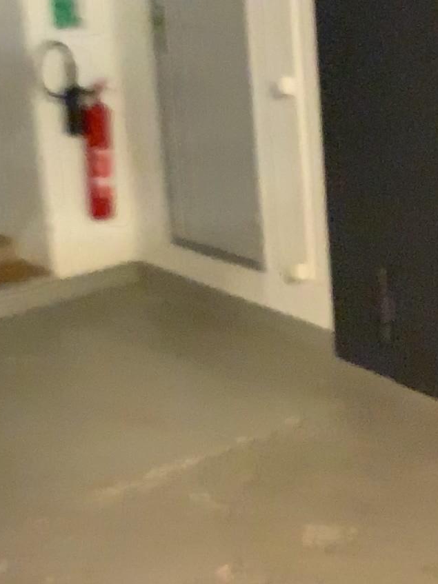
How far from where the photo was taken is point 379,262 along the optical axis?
14.4ft

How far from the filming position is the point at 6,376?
4.71 metres

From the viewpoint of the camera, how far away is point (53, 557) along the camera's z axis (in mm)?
3203

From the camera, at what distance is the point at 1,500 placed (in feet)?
11.7

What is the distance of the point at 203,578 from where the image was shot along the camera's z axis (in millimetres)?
3068

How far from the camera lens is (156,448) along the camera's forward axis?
392 centimetres

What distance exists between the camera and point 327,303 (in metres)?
4.74

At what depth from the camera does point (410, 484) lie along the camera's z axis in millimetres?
3554

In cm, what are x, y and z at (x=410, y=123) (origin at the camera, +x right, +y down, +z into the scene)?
(69, -62, 406)

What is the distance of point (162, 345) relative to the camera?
4.97 metres
